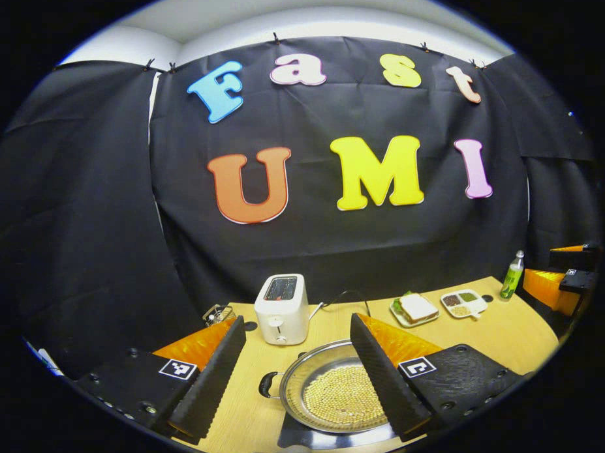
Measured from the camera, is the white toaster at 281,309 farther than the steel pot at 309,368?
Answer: yes
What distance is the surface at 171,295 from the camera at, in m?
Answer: approximately 0.694 metres
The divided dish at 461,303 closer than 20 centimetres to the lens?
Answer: no
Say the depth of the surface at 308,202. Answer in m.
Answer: approximately 0.719 metres
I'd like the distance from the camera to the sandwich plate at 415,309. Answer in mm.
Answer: approximately 510 millimetres
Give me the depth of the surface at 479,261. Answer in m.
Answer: approximately 0.681 metres
